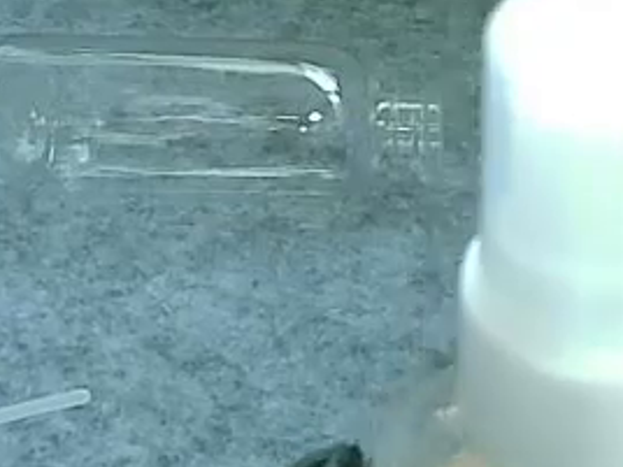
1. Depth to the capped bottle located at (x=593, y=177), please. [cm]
Approximately 7.4 centimeters.
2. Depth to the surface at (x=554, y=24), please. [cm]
Approximately 7.5 centimeters.
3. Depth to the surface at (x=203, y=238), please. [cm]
Approximately 27.9 centimeters.
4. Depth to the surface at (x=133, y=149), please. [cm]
Approximately 30.5 centimeters.
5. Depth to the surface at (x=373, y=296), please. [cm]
Approximately 25.9 centimeters.
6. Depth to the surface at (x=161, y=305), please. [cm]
Approximately 26.5 centimeters.
